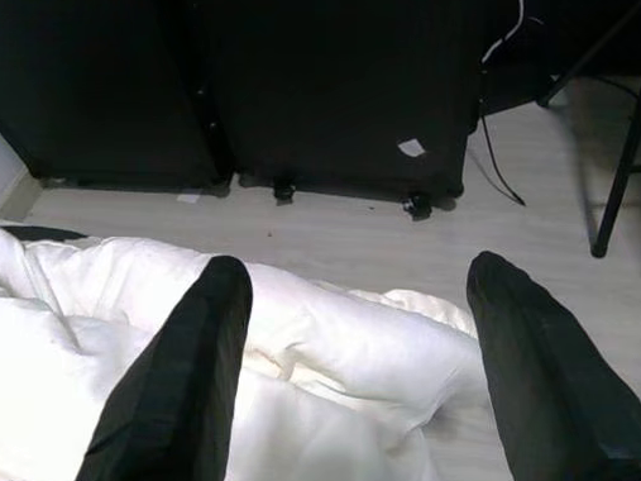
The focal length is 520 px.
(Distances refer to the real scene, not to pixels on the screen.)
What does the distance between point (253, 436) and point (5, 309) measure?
164 mm

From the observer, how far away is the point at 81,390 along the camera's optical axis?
0.28 meters

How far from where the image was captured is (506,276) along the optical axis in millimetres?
93

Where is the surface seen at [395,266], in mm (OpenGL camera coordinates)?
(136, -46, -943)

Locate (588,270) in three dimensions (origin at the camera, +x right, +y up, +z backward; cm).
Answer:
(46.8, -5.1, -90.5)

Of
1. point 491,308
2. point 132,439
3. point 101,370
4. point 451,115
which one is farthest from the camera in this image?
point 451,115

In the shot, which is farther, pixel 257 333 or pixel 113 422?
pixel 257 333

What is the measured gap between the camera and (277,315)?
32.0 centimetres

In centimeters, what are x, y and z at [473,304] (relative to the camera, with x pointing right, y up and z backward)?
(3.1, -1.3, -10.5)

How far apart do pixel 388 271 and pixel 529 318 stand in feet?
2.83

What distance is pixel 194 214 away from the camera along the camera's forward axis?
3.449ft

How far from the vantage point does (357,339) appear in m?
0.33

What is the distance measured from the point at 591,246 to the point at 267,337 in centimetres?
80.7

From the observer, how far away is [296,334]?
316 mm

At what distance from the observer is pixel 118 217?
1.06 m

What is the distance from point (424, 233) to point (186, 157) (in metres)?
0.47

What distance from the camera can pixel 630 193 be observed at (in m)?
0.99

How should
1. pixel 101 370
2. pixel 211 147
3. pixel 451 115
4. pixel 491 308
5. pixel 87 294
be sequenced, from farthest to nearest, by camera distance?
1. pixel 211 147
2. pixel 451 115
3. pixel 87 294
4. pixel 101 370
5. pixel 491 308

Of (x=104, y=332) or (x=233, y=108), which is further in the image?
(x=233, y=108)

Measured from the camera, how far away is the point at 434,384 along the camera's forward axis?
1.153 ft

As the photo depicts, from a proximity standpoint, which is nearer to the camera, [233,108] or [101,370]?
[101,370]

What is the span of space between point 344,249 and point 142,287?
0.65 meters

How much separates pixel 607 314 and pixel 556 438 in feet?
2.99
